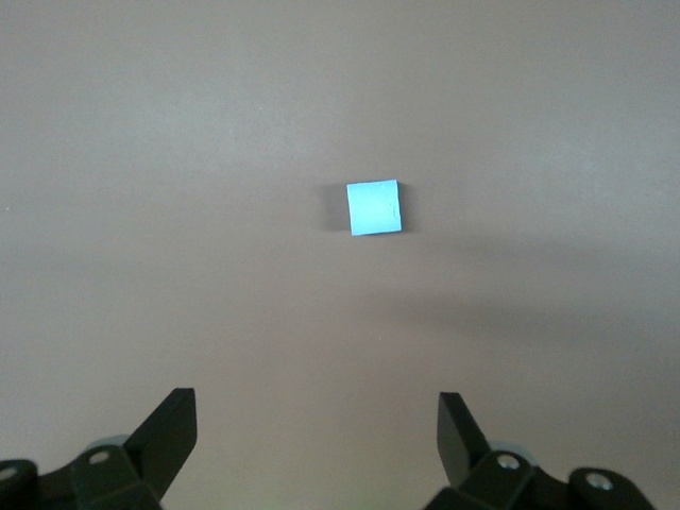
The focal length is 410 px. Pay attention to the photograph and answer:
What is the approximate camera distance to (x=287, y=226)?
554 mm

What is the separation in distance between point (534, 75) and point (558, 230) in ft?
0.646

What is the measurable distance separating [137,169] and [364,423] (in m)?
0.475

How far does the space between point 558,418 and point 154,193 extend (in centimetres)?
64.2

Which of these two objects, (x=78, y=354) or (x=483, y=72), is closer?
(x=483, y=72)

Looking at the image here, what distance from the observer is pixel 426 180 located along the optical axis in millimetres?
535

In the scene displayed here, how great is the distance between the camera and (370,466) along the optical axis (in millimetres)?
606

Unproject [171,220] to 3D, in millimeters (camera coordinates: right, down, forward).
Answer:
(-234, -53, 560)

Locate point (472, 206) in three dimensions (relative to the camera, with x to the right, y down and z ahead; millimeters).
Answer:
(169, -69, 538)

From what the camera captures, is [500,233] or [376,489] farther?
[376,489]

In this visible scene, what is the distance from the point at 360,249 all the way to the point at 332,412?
0.795 ft

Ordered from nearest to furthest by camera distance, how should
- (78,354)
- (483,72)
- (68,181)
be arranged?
(483,72) < (68,181) < (78,354)

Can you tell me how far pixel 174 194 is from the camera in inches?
21.79

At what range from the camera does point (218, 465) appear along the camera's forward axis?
61.8 centimetres

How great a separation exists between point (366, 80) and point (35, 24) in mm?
430

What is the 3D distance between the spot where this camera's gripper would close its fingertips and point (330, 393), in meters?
0.445

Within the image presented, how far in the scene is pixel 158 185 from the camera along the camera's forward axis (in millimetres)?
552

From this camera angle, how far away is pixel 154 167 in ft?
1.800

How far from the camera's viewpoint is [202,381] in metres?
0.597

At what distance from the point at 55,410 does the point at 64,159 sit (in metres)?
0.373

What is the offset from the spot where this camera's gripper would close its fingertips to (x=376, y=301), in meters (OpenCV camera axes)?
(0.056, -0.005, 0.400)

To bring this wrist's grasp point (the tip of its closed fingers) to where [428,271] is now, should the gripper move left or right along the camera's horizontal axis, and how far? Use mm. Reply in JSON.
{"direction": "right", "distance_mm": 125}

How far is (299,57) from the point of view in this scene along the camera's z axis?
518 millimetres

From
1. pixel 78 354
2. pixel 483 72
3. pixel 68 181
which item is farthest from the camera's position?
pixel 78 354

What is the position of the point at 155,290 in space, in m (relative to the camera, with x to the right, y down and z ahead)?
(-0.264, 0.044, 0.577)

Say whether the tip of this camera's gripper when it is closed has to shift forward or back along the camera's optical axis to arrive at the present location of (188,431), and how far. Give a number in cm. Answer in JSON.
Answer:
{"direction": "back", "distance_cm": 2.0}
